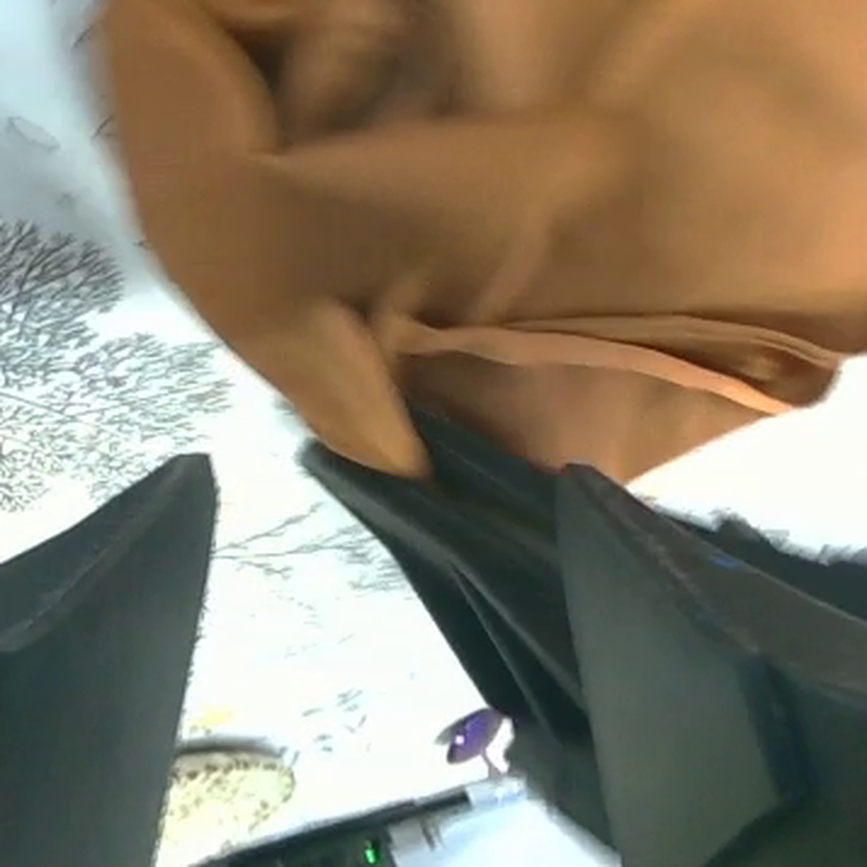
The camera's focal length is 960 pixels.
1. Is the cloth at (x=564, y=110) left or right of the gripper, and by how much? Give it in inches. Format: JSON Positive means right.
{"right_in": 1.3}
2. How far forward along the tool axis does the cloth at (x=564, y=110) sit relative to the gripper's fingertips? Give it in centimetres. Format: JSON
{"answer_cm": 6.2}
